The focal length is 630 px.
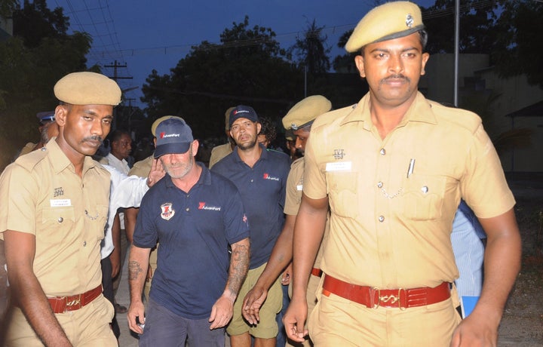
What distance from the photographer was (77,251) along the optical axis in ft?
12.9

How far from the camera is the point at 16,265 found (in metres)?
3.51

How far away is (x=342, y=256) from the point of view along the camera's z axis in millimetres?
3383

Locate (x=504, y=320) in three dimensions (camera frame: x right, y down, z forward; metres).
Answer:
(2.94, 1.86, 8.02)

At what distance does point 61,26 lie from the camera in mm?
60281

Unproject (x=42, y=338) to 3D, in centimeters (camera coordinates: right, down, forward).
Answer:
(-126, 91, 349)

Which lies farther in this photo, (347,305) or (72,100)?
(72,100)

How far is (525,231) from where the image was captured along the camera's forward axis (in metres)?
14.7

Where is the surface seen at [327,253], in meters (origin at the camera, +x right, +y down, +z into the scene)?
(0.31, 0.45, 3.52)

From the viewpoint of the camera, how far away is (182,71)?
171ft

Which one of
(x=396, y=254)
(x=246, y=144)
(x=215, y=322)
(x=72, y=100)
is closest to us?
(x=396, y=254)

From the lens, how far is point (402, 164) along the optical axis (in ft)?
10.7

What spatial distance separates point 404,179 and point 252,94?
4714 cm

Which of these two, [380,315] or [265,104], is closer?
[380,315]

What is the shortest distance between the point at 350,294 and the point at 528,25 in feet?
46.4

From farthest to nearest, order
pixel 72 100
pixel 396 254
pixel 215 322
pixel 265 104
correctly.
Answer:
pixel 265 104 → pixel 215 322 → pixel 72 100 → pixel 396 254

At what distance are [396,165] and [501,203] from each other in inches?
21.4

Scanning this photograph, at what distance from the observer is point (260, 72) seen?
50.1 metres

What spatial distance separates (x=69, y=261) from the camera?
3.87 meters

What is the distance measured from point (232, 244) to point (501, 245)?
8.60 feet

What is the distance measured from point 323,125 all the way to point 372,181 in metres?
0.50

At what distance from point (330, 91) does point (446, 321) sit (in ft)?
155

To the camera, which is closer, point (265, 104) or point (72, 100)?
point (72, 100)
